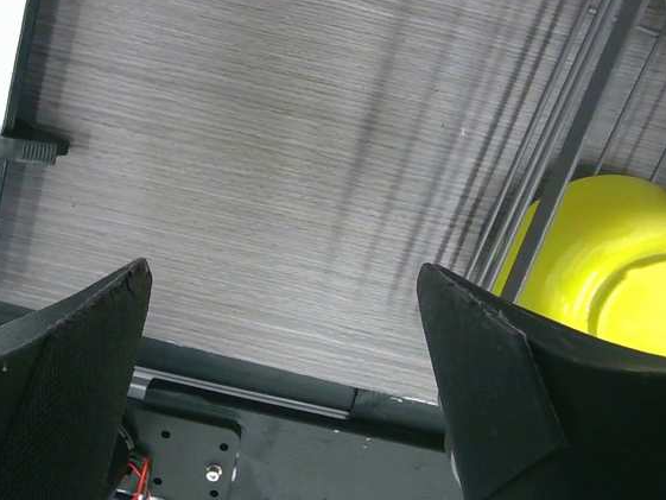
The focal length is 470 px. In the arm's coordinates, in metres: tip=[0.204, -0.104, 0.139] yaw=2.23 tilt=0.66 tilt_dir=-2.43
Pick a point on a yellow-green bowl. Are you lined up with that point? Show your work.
Yellow-green bowl: at (602, 279)
Going straight down, the gripper lands at: (298, 200)
Offset right in the picture ≈ 0.136 m
Offset up in the picture ≈ -0.019 m
Picture right, in the arm's axes = (cos(yaw), sin(yaw)) = (cos(2.23), sin(2.23)) = (-0.612, 0.790)
Picture up, in the arm's axes = (-sin(yaw), cos(yaw)) = (-0.790, -0.612)
Move = offset right × picture right + offset up × picture up = 0.136 × (-0.612, 0.790) + (-0.019) × (-0.790, -0.612) = (-0.068, 0.119) m
Target = tip + move = (0.204, -0.104) + (-0.068, 0.119) = (0.136, 0.015) m
Length of the move = √((-0.068)² + 0.119²) = 0.137 m
Lined up (within 0.02 m)? 0.137 ≥ 0.02, so no
